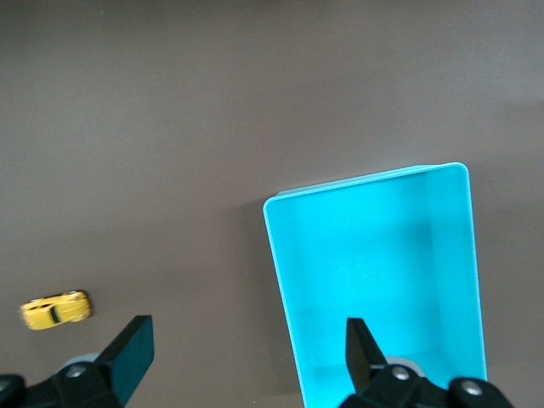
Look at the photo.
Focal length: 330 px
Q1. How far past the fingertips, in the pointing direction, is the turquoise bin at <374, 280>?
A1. 33.4 centimetres

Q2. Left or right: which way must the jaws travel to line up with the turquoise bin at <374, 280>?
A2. right

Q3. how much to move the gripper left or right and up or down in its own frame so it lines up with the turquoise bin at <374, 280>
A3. right: 16.9 centimetres, down: 9.7 centimetres

